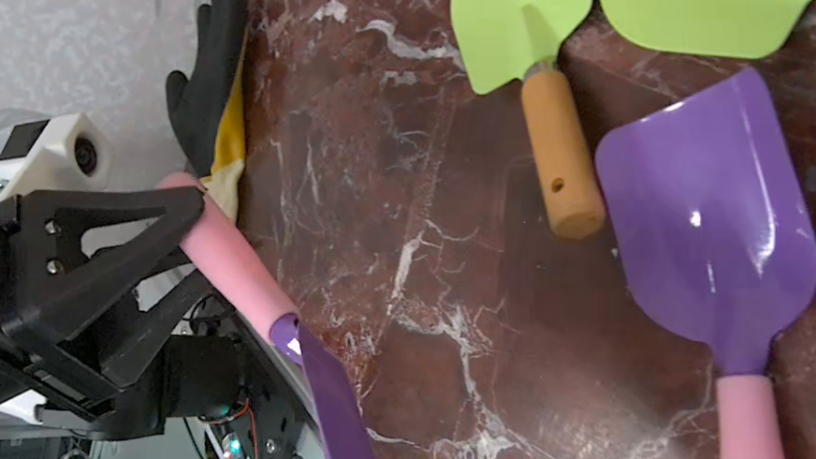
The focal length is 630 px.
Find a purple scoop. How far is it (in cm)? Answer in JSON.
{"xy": [713, 225], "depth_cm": 23.8}
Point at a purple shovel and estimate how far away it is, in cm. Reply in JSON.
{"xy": [694, 170], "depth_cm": 24.1}
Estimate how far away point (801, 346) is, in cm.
22.4
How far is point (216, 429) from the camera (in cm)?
56.1
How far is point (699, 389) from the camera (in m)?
0.250
